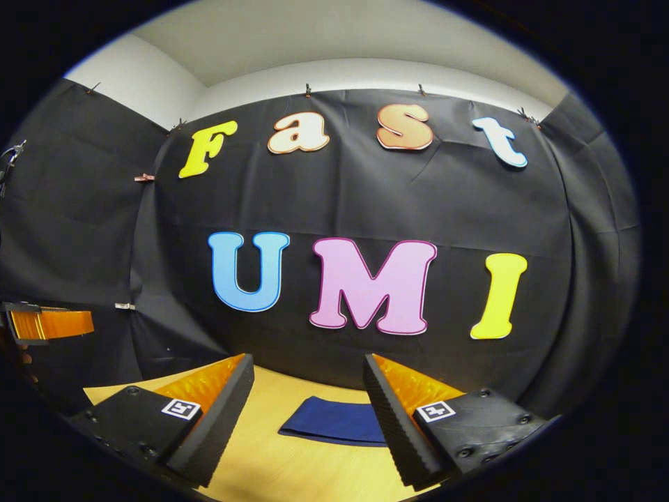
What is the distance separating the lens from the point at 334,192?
0.69 meters

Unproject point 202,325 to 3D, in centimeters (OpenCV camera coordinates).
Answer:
(-60.3, 39.3, 85.0)

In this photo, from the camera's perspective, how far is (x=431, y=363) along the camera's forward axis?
58.4 centimetres

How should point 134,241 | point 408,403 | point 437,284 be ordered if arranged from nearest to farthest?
point 408,403 → point 437,284 → point 134,241

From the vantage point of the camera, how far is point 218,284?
77.0cm

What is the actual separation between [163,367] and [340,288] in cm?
110.8

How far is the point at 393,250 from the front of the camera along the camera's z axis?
625 millimetres

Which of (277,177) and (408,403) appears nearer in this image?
(408,403)

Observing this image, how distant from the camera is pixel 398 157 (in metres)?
0.66

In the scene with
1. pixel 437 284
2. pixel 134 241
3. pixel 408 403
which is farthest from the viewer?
pixel 134 241

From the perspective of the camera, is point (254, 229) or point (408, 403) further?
point (254, 229)

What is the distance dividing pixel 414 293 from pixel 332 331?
0.29 metres

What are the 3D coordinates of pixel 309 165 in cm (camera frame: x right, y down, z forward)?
(-7.8, -33.5, 71.8)

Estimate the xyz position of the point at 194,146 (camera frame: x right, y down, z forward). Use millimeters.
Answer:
(-699, -624, 863)

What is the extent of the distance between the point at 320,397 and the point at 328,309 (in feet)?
1.27

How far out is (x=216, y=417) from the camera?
5.4cm

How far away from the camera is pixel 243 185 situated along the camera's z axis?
0.76 metres

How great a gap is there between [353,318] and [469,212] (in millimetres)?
513

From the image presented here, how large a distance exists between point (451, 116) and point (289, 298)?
0.98 m

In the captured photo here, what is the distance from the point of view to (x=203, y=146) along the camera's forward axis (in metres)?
0.85

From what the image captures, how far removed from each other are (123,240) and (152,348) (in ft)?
2.25

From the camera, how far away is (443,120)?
2.057 ft

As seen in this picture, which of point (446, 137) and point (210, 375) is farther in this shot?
point (446, 137)
